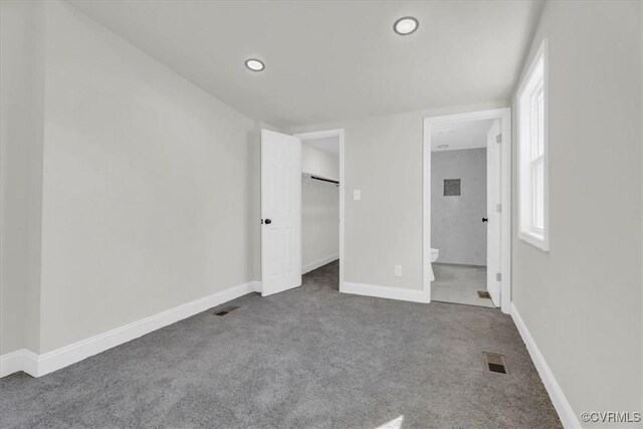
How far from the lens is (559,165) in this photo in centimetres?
153

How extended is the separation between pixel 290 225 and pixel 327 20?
238 cm

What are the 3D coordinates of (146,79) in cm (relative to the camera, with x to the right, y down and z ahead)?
(-143, -110, 245)

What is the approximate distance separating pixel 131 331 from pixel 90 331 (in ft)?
0.95

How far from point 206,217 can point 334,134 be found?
184 cm

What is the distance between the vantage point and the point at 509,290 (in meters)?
2.98

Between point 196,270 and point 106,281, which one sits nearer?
point 106,281

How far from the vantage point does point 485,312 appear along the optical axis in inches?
116

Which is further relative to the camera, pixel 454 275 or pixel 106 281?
pixel 454 275

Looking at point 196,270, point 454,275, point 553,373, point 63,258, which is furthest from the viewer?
point 454,275

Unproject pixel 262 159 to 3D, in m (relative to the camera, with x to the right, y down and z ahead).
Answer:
(-0.69, -0.65, 3.52)

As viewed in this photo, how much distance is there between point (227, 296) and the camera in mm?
3312

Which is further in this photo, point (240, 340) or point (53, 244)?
point (240, 340)

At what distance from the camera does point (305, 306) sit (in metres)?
3.14

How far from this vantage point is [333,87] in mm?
2896

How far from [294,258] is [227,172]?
138cm

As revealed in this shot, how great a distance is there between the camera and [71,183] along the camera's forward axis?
197 centimetres

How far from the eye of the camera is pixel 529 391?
166 centimetres

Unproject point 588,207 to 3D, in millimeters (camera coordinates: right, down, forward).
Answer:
(1053, -28, 1185)

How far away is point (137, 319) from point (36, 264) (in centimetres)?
81

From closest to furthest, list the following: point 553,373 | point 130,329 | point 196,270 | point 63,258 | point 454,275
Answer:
point 553,373 → point 63,258 → point 130,329 → point 196,270 → point 454,275

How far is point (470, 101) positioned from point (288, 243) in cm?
259

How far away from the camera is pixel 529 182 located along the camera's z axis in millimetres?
2459
